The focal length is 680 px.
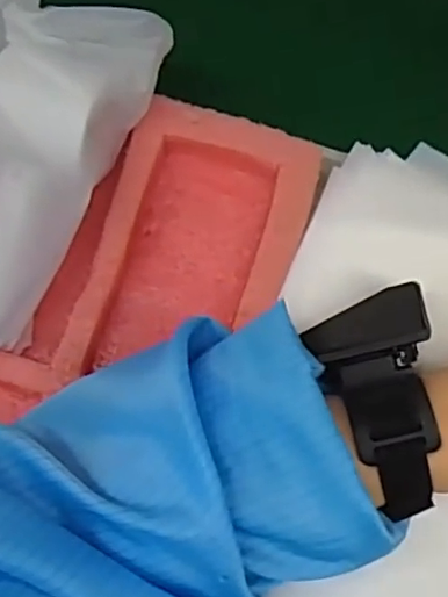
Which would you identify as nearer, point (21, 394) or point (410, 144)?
point (21, 394)

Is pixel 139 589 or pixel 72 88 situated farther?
pixel 72 88

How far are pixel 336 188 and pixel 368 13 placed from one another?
0.129 meters

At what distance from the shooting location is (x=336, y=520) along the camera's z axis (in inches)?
10.32

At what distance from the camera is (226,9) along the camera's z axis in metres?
0.455

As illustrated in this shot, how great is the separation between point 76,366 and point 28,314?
0.038 m

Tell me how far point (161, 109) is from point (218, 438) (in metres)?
0.185

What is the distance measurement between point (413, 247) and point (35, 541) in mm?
234

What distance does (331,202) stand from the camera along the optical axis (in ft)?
1.207

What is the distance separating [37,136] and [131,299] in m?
0.097

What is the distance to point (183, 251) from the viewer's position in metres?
0.381

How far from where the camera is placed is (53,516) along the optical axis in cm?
26.9

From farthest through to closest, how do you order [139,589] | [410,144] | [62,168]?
[410,144] → [62,168] → [139,589]

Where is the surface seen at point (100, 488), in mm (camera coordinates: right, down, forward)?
(-52, 80, 279)

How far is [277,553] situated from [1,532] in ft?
0.390

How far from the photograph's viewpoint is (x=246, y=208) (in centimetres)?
38.2

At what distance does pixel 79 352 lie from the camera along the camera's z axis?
35.4cm

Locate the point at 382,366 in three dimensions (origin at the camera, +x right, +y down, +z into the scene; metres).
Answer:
(0.073, 0.032, 0.317)

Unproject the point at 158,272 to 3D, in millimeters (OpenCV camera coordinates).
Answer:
(-37, -14, 378)

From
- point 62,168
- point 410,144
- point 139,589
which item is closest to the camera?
point 139,589

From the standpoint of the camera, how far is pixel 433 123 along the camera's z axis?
0.403m

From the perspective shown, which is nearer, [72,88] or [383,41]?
[72,88]

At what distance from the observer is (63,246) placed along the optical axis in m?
0.356
